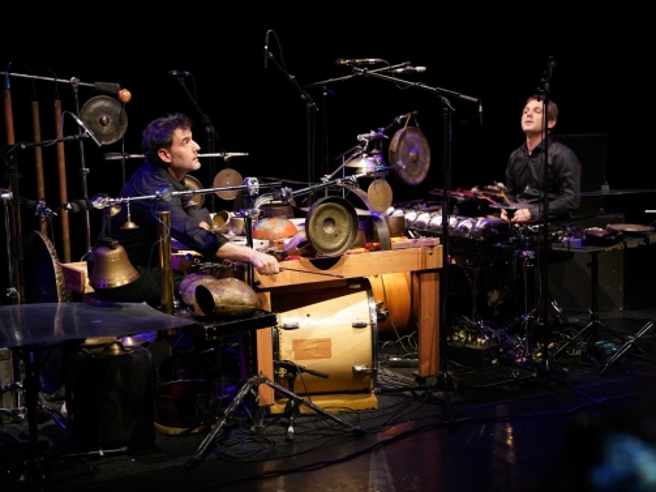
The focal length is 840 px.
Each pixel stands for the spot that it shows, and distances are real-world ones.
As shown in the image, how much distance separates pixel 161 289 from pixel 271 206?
1.71m

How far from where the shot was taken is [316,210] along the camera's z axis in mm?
5067

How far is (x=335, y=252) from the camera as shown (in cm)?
516

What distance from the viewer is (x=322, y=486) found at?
4.14 m

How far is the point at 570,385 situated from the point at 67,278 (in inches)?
137

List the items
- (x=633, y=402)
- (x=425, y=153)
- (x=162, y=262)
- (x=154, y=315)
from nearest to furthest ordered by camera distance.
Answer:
(x=633, y=402) → (x=154, y=315) → (x=162, y=262) → (x=425, y=153)

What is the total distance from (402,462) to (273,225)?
1.77 m

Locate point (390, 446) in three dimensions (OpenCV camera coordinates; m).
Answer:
(0.35, 1.11, 4.65)

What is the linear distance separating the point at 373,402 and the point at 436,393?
53cm

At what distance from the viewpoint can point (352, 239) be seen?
523 centimetres

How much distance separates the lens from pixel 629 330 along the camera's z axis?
23.5 feet

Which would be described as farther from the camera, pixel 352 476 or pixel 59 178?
pixel 59 178

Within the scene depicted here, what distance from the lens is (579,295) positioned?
7884mm

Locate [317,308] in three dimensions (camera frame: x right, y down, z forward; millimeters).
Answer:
(-65, 388, 5229)

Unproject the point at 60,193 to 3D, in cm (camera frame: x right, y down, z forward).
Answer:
(-208, -41, 657)

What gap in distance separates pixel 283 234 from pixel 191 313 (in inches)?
39.1

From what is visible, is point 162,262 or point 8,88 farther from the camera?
point 8,88

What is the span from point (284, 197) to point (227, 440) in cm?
142

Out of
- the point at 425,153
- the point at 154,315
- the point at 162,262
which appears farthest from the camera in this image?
the point at 425,153

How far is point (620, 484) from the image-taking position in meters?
1.42

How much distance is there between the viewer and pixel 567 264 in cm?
788

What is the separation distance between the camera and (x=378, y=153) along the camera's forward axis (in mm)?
6088

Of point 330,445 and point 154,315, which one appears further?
point 330,445
